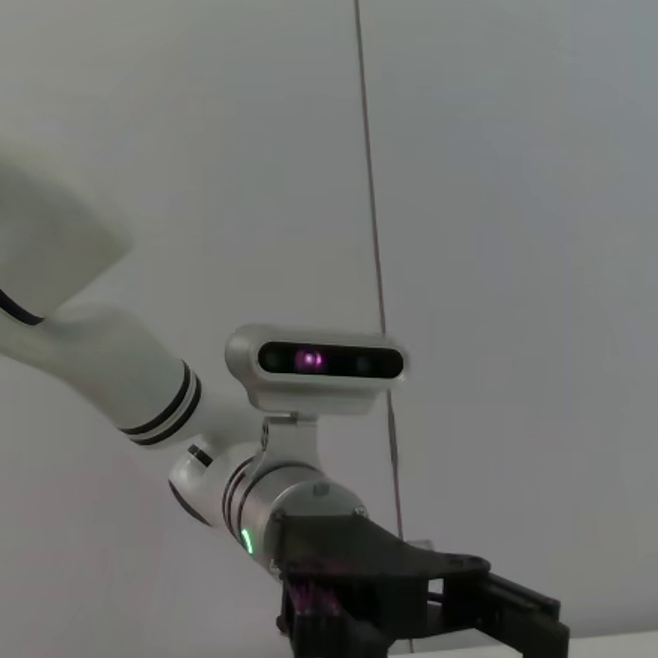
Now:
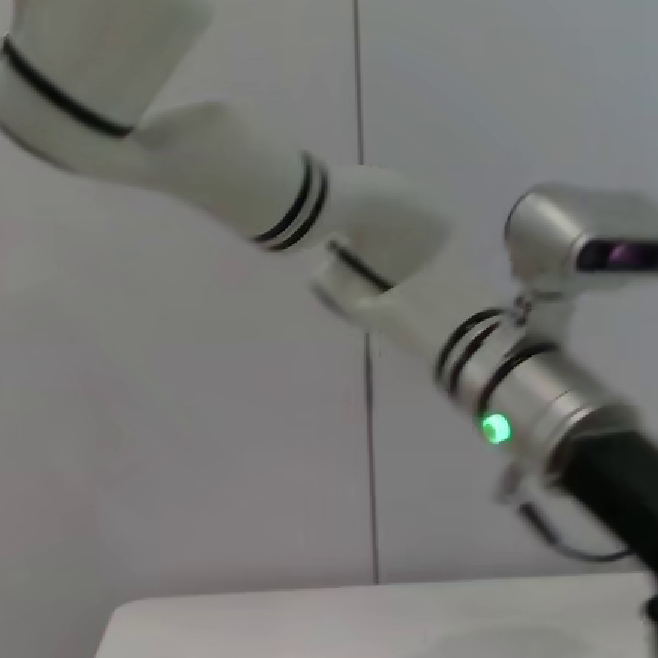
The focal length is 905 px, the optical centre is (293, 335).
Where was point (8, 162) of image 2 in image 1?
hidden
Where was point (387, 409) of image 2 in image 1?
[413, 472]
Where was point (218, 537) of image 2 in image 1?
[248, 609]
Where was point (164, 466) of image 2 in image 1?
[191, 539]
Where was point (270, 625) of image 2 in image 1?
out of view
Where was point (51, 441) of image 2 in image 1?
[79, 518]
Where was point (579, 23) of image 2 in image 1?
[583, 77]
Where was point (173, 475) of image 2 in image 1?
[200, 548]
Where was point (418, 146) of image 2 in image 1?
[429, 207]
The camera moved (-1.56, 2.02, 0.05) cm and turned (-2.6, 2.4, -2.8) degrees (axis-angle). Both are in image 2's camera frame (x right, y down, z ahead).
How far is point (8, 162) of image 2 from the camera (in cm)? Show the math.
In image 1: hidden, so can't triangulate
Depth by eye ≈ 71.2 cm
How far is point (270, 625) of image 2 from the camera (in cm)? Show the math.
In image 1: out of view, so can't triangulate
Depth by eye ≈ 69.7 cm
